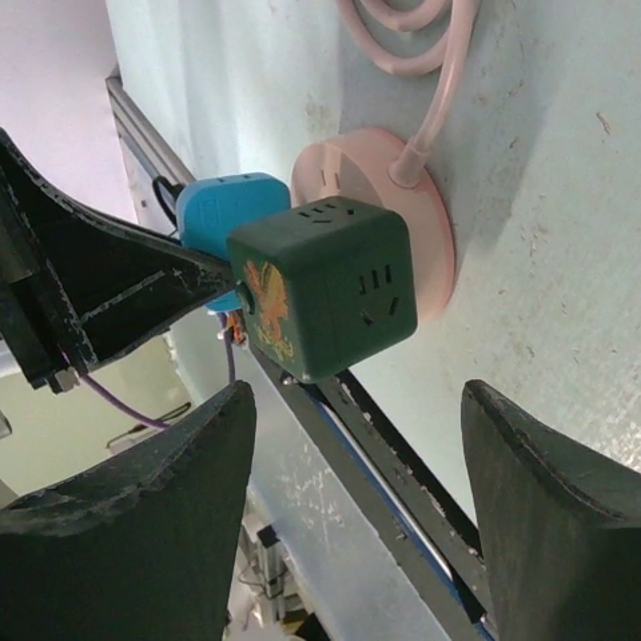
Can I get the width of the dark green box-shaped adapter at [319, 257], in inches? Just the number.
3
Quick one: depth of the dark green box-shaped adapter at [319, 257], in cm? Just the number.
20
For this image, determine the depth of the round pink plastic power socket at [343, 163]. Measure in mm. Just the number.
250
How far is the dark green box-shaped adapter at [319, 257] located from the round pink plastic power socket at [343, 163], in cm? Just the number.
7
